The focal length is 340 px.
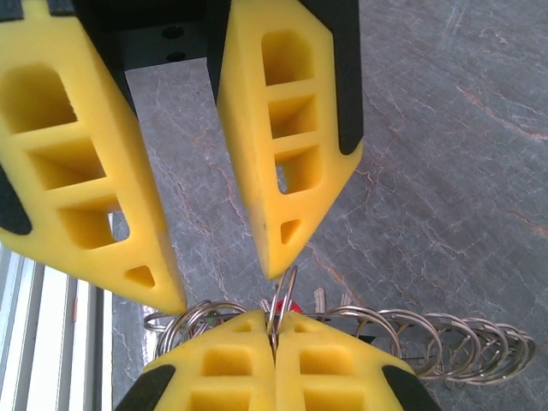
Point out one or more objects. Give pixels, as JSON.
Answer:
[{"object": "keyring", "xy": [445, 338]}, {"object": "small wire ring", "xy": [282, 291]}]

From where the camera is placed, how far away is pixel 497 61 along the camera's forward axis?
1.305 feet

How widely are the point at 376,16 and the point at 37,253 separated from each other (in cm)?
51.4

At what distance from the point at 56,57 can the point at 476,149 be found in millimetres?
360

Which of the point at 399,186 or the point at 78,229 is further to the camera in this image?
the point at 399,186

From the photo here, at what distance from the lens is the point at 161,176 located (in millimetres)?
329

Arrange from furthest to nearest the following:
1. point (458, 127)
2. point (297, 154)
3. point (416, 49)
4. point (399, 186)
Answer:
point (416, 49)
point (458, 127)
point (399, 186)
point (297, 154)

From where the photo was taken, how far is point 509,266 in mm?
264

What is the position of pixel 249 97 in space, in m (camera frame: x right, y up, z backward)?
(-0.006, 0.021, -0.067)

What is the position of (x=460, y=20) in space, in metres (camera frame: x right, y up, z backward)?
(0.246, 0.244, -0.445)

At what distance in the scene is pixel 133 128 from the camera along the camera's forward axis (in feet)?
0.27

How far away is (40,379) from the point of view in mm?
239

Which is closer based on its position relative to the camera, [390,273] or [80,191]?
[80,191]

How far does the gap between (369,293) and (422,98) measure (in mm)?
235

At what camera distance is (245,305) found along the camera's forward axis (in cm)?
25.9

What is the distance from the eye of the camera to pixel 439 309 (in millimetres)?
248

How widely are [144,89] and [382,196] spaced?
0.30 meters

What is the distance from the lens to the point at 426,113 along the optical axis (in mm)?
357
